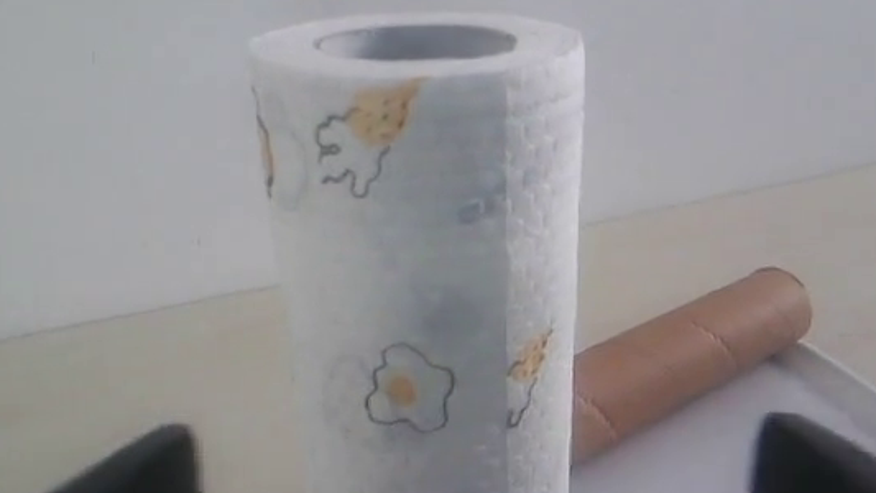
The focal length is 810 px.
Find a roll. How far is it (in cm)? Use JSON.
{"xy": [419, 135], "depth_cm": 16.7}
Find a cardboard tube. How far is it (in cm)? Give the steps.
Location: (650, 370)
Endpoints: (656, 317), (700, 395)
Size in pixels = √((700 − 656)² + (395 − 317)²) = 90 px
Physical size ≈ 5.0 cm
Depth = focal length × physical size ÷ size in pixels = 810 × 5.0 ÷ 90 = 45.0 cm
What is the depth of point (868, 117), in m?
0.794
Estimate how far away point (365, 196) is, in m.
0.174
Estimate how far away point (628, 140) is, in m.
0.692
